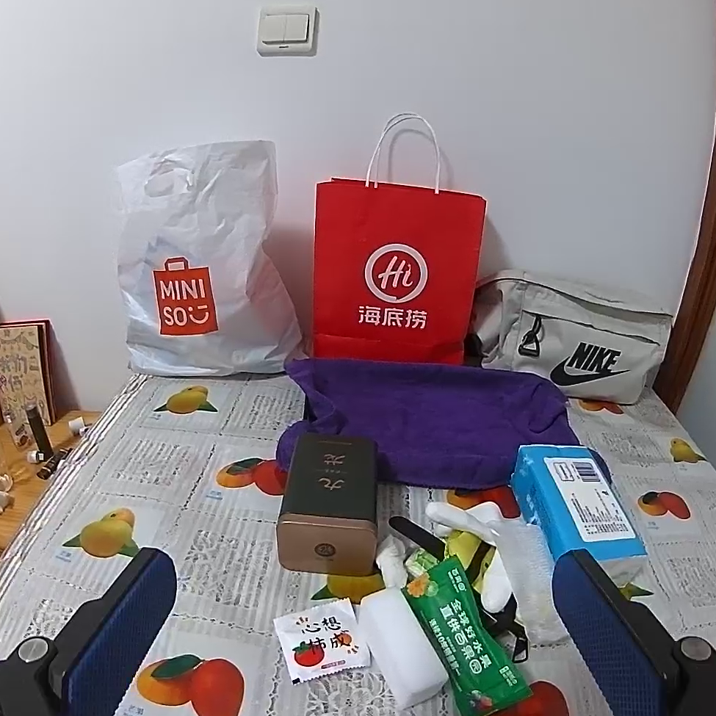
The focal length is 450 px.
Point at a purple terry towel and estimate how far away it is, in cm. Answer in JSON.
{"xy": [444, 425], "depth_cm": 57.3}
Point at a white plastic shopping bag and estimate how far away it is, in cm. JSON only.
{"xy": [208, 305], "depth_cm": 53.6}
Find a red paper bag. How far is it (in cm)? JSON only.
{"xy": [395, 269], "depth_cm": 59.4}
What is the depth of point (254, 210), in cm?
49.8
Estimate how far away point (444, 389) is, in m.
0.64
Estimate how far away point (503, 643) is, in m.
0.33
